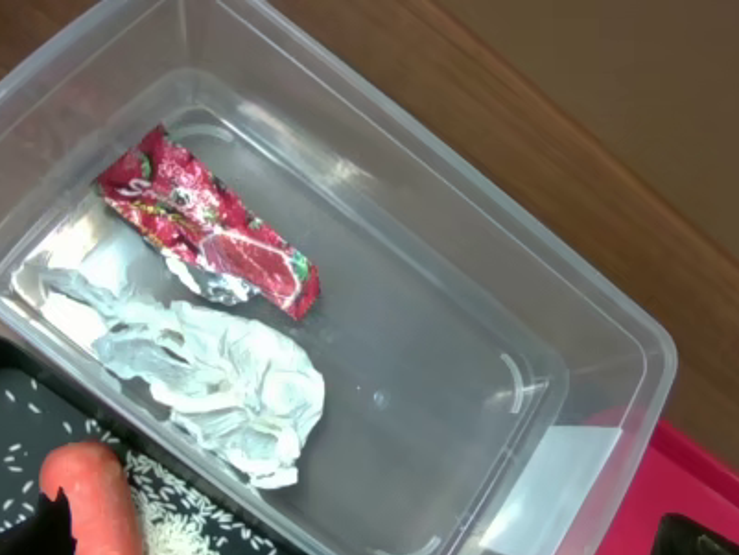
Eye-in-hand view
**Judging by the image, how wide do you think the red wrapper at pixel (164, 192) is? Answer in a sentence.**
The breadth of the red wrapper at pixel (164, 192) is about 4.8 cm.

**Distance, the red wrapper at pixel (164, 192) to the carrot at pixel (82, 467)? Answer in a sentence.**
Measured point to point, the red wrapper at pixel (164, 192) and the carrot at pixel (82, 467) are 15.8 cm apart.

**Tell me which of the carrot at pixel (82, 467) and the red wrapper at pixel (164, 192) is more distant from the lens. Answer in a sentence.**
Of the two, the carrot at pixel (82, 467) and the red wrapper at pixel (164, 192), the farther is the red wrapper.

